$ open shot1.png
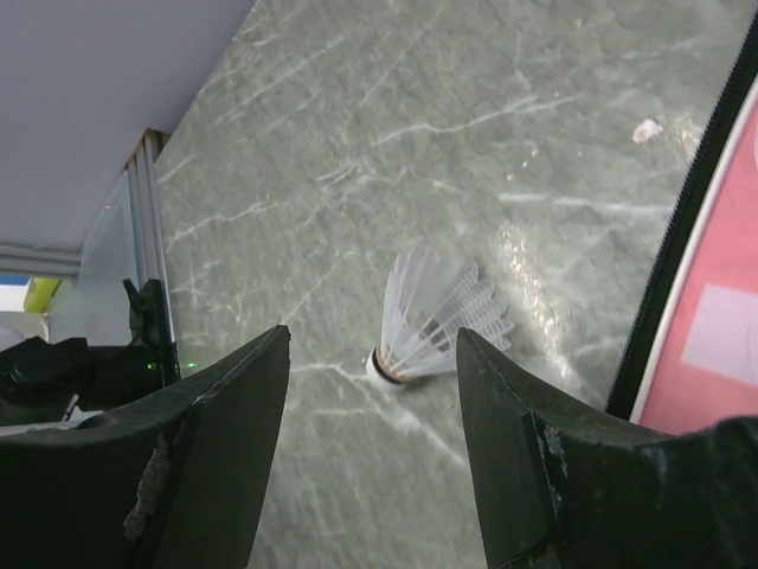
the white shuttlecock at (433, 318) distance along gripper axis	6.0 centimeters
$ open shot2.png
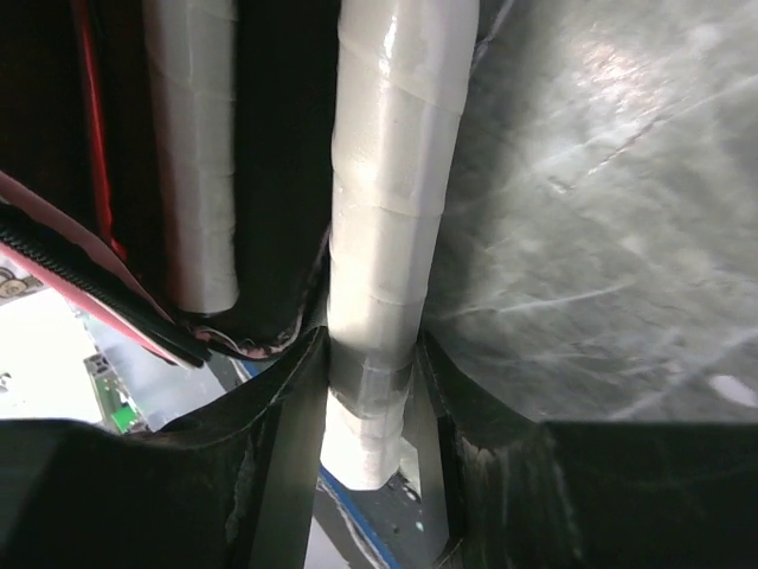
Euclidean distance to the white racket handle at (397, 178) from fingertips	6.2 centimeters
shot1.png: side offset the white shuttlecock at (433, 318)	2.8 centimeters to the right
